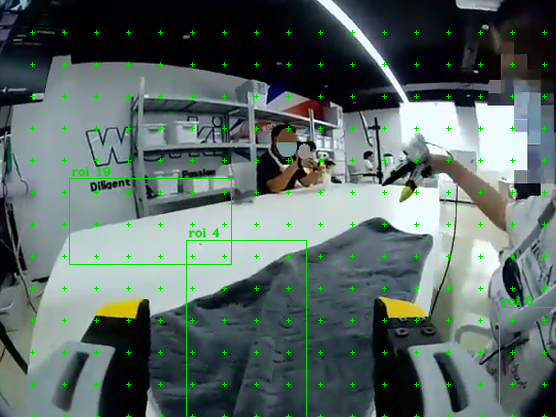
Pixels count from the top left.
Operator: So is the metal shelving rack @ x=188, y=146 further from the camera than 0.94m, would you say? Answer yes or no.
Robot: Yes
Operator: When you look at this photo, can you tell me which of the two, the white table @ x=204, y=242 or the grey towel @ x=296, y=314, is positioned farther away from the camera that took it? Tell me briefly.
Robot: The white table is more distant.
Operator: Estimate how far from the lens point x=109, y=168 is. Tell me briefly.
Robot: 1.95m from the camera.
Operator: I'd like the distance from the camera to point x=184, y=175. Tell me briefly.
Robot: Point x=184, y=175 sits about 2.76m away.
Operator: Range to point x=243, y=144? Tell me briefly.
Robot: Depth: 2.70m.
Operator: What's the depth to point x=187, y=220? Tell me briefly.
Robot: Looks like 0.92m.
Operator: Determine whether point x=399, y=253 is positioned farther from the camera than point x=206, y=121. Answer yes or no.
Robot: No
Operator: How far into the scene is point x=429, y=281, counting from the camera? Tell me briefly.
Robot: Depth: 0.33m.
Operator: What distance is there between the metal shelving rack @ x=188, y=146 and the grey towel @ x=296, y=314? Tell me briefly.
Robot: I'd say 2.21m.
